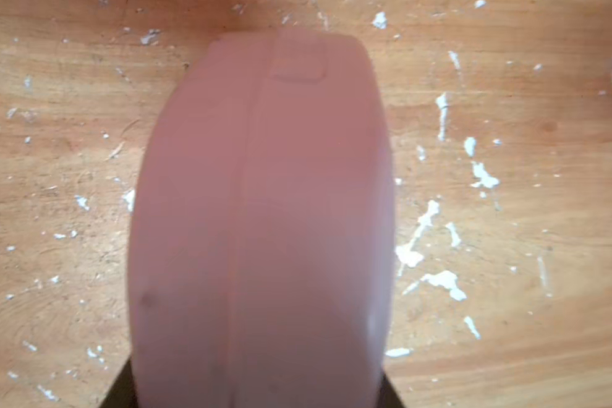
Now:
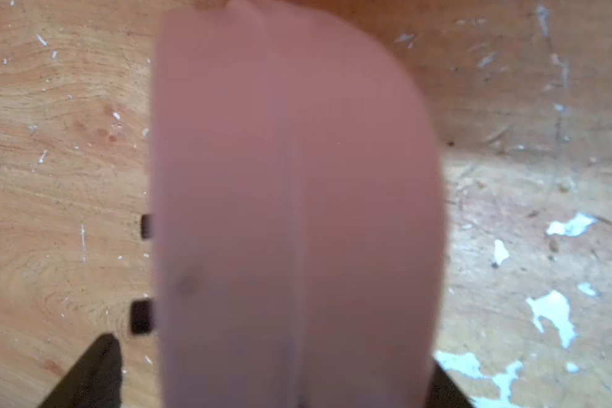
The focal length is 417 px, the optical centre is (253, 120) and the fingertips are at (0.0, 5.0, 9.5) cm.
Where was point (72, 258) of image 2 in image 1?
out of view
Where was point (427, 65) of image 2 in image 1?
[253, 24]
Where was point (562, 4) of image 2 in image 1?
out of view
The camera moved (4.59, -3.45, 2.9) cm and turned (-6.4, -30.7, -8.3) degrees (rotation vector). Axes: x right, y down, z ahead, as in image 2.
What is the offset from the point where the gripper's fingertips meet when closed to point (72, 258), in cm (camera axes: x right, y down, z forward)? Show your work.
In image 1: out of view, so can't triangulate
Depth ≈ 20.6 cm
Right of the camera ≈ -9.0 cm
Down from the camera ≈ 6.4 cm
From the fingertips = (right, down, depth) − fingertips = (-9.0, 6.4, 20.6) − (0.0, 5.0, 9.5) = (-9.0, 1.4, 11.1) cm
Would the fingertips close on that exact spot? no
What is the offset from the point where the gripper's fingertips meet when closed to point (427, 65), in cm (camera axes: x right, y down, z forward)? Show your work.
In image 1: (253, 24)
Lens distortion: small
Without the rotation = (253, 24) rotated by (6.4, 30.7, 8.3) degrees = (527, -30)
Disparity in x = 527 − 427 = 100 px
Pixels from centre = 527 − 253 = 274 px
Depth = (focal length × move right − pixels from centre × move ahead) / disparity = (417 × 4.59 − 274 × 2.9) / 100 = (1914.03 − 794.6) / 100 = 1119.43 / 100 = 11.2 cm
Right of the camera = (x − centre x) × depth / focal length = (427 − 253) × 11.2 / 417 = 4.7 cm
Down from the camera = (y − centre y) × depth / focal length = (65 − 120) × 11.2 / 417 = -1.5 cm
From the fingertips = (right, down, depth) − fingertips = (4.7, -1.5, 11.2) − (0.0, 5.0, 9.5) = (4.7, -6.5, 1.7) cm
Would the fingertips close on that exact spot? no
